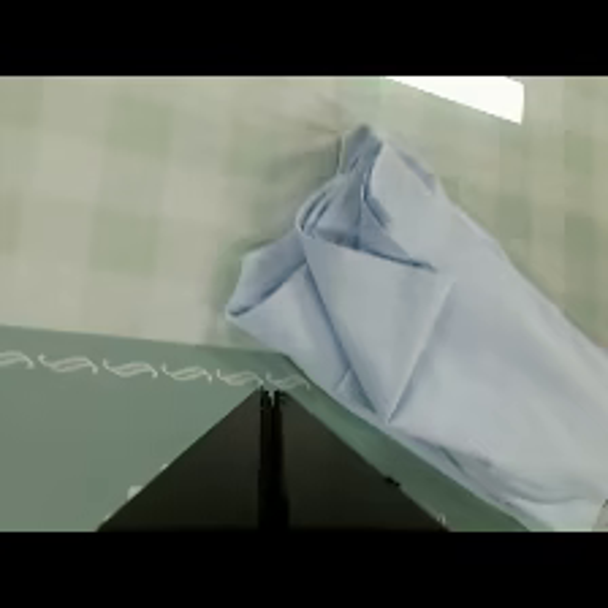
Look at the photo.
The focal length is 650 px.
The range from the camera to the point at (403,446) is 45.5 cm.
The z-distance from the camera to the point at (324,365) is 43.7 cm.
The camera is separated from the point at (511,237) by 52.9 cm.
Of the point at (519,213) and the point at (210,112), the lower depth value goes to the point at (210,112).
